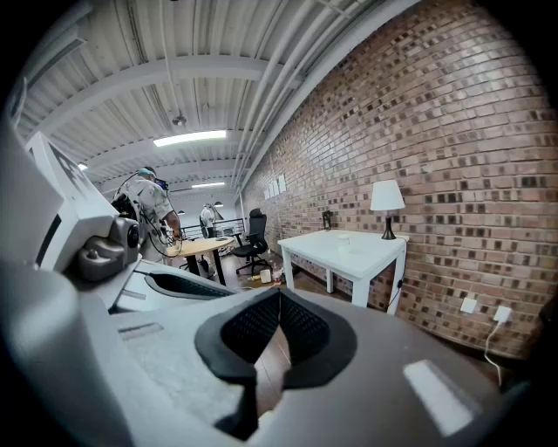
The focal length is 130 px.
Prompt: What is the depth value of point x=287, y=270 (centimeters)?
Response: 117.2 centimeters

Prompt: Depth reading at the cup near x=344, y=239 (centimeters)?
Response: 63.4 centimeters

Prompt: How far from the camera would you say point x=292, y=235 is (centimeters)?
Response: 220.2 centimeters

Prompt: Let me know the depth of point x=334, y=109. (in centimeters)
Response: 100.1 centimeters

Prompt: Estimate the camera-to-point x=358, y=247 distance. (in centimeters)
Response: 68.9 centimeters

